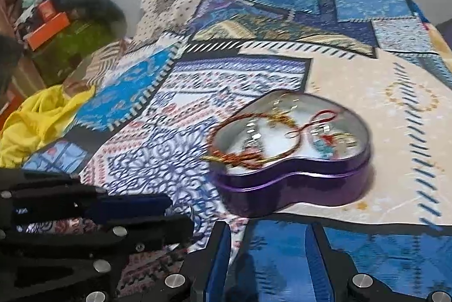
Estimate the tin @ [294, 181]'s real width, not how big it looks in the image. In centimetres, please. Around 9.4 centimetres
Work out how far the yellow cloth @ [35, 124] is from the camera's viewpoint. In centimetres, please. Around 47.4 centimetres
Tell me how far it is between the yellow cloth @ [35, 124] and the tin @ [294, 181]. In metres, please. Around 0.673 metres
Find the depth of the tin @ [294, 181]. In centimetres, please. Around 14.7 centimetres
